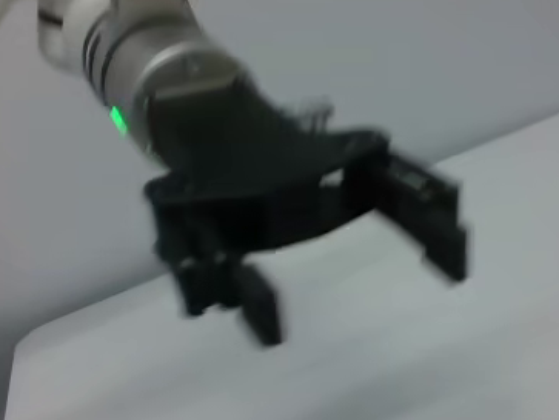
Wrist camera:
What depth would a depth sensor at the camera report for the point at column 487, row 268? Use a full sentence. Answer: From where the picture was taken, the point at column 487, row 268 is about 23.9 in away.
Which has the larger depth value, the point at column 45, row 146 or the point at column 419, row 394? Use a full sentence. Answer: Of the point at column 45, row 146 and the point at column 419, row 394, the more distant from the viewpoint is the point at column 45, row 146.
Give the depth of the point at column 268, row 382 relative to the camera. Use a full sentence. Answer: The distance between the lens and the point at column 268, row 382 is 22.2 in.
